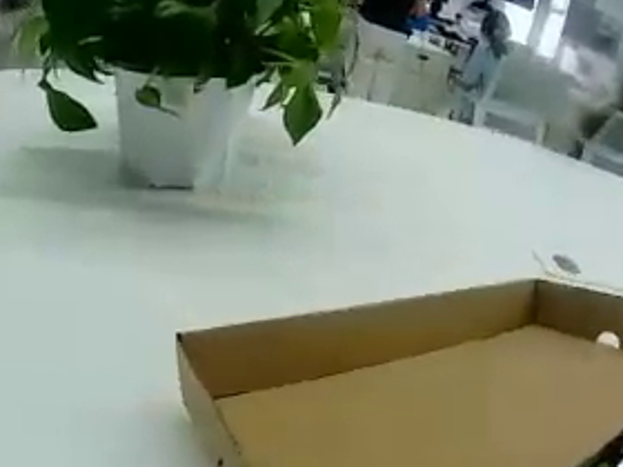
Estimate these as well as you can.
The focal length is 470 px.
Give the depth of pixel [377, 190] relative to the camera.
0.583 metres

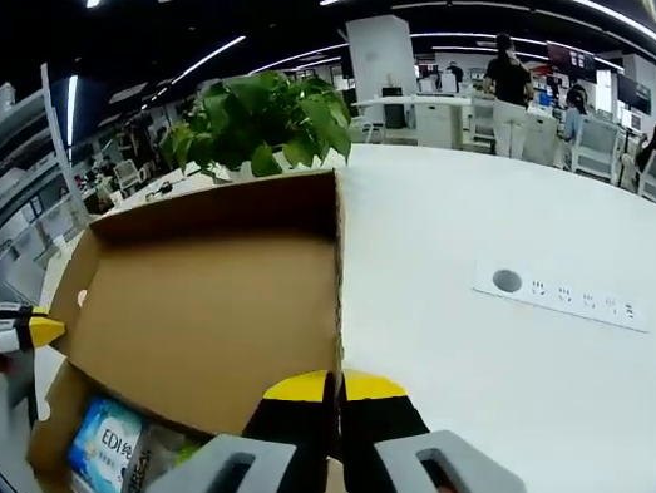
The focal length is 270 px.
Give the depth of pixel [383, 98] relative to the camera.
3.075 metres

